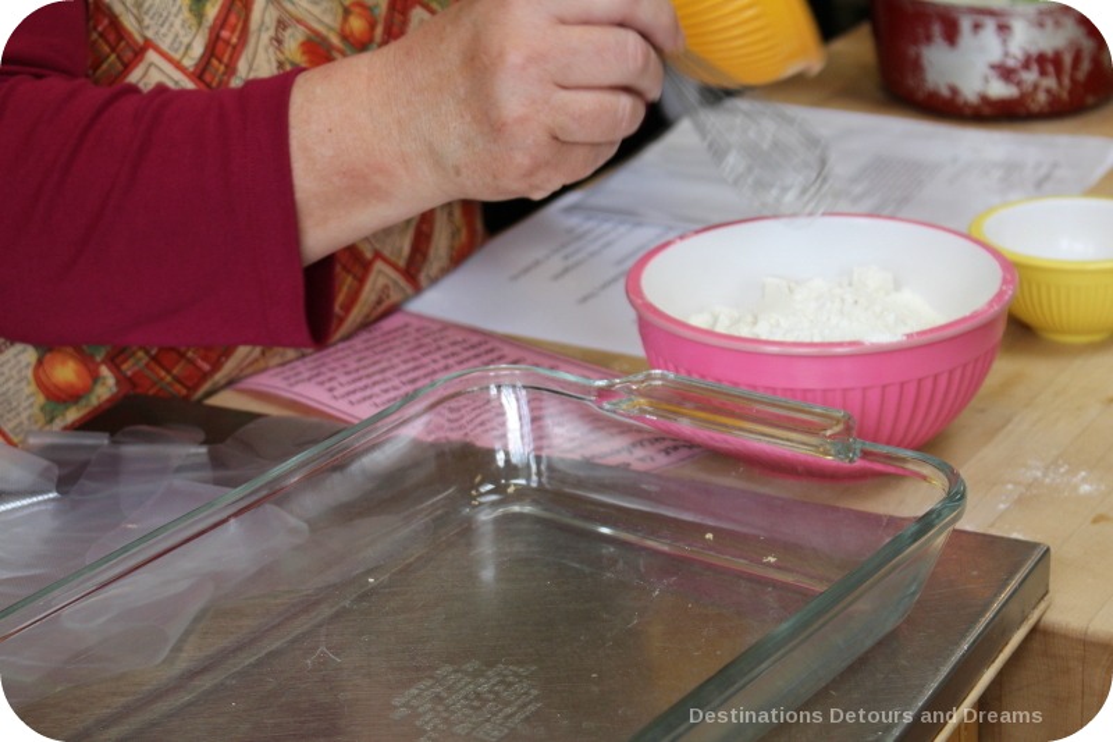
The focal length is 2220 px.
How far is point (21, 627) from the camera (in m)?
0.846
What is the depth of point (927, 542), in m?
0.832
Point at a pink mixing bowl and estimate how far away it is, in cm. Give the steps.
Position in the image: (827, 368)
Opposite edges: (626, 290), (999, 337)
Size in the image = √((999 − 626)² + (337 − 290)²) = 376 px
Real size ≈ 16.6 cm
Depth = focal length × real size / size in the image = 2220 × 16.6 / 376 = 98.0 cm
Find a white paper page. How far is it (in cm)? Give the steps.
Position in the image: (551, 280)
Opposite edges: (406, 305), (679, 230)
Size in the image = √((679 − 406)² + (305 − 230)²) = 283 px
Real size ≈ 15.3 cm
Depth = focal length × real size / size in the image = 2220 × 15.3 / 283 = 120.0 cm
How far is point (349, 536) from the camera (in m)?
0.937
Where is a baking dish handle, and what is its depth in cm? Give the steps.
Position in the image: (729, 415)
Opposite edges: (598, 390), (860, 443)
Size in the image = √((860 − 598)² + (443 − 390)²) = 267 px
Real size ≈ 10.9 cm
Depth = focal length × real size / size in the image = 2220 × 10.9 / 267 = 90.6 cm
